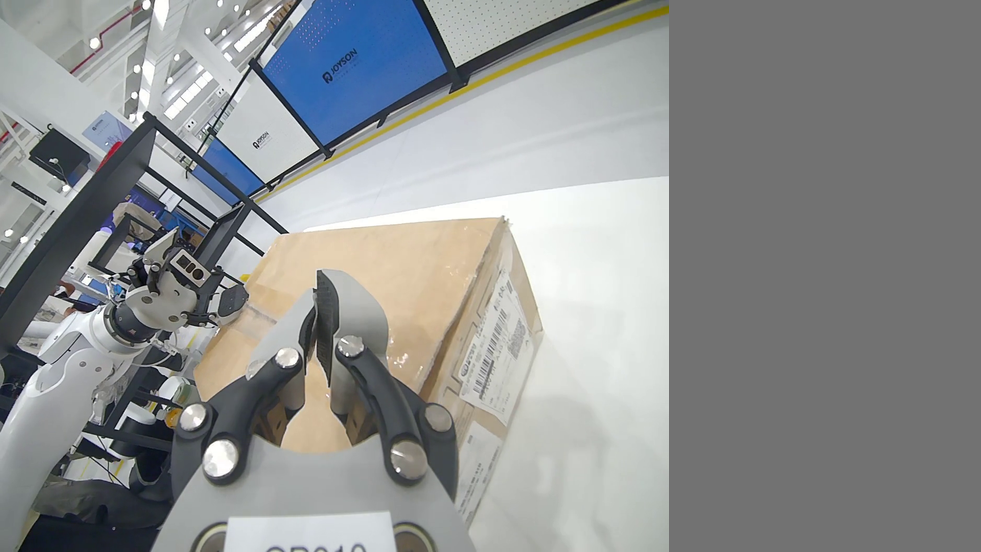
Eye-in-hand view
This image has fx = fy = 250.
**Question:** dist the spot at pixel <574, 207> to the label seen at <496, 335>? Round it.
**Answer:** 23 cm.

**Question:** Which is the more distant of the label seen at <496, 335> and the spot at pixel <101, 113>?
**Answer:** The spot at pixel <101, 113>.

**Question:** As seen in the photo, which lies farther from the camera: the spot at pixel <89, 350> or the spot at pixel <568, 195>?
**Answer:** The spot at pixel <89, 350>.

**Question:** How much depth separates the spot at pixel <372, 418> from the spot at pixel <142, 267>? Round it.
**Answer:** 23 cm.

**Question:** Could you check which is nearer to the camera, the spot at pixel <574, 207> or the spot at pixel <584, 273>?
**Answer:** The spot at pixel <584, 273>.

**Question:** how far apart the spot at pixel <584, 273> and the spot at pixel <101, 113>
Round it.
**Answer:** 403 cm.

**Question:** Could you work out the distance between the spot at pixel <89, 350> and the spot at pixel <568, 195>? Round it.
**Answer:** 64 cm.

